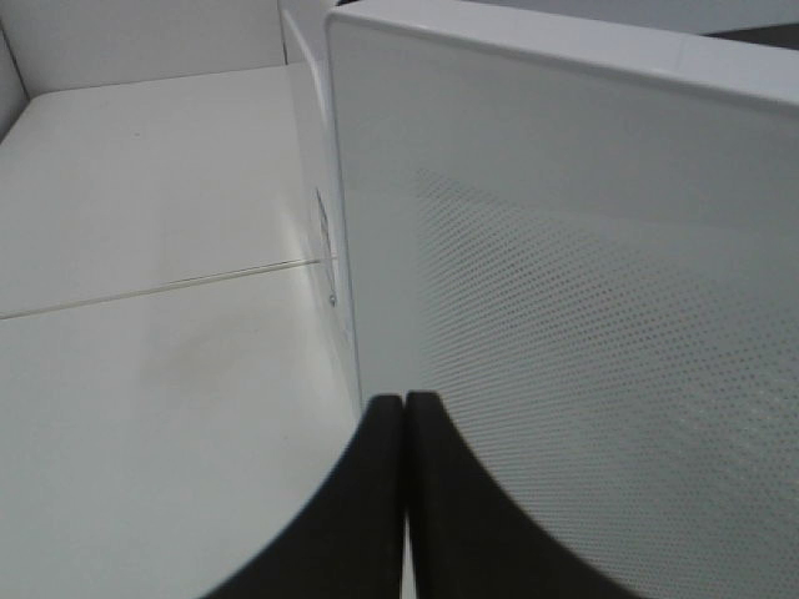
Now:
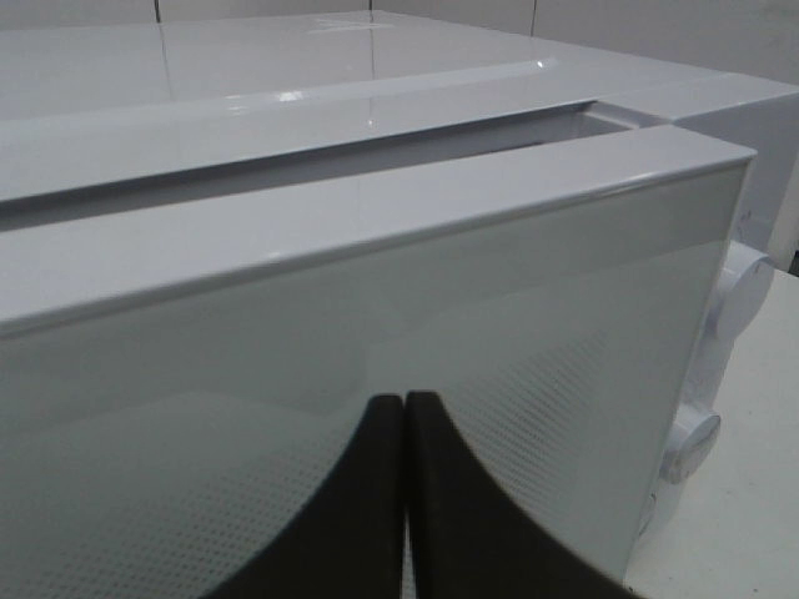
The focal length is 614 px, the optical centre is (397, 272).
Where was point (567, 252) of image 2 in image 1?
out of view
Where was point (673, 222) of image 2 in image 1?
out of view
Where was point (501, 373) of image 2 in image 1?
out of view
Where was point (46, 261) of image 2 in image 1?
out of view
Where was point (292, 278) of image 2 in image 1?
out of view
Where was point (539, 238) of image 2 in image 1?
out of view
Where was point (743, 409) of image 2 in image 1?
out of view
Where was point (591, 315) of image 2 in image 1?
out of view
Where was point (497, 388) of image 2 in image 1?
out of view
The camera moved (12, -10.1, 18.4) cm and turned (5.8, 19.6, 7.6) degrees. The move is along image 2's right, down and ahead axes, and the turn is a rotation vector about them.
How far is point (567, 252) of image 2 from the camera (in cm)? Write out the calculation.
In image 1: out of view, so can't triangulate
Depth by eye ≈ 13.4 cm
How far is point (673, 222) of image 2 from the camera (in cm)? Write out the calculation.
In image 1: out of view, so can't triangulate
Depth by eye ≈ 15.0 cm
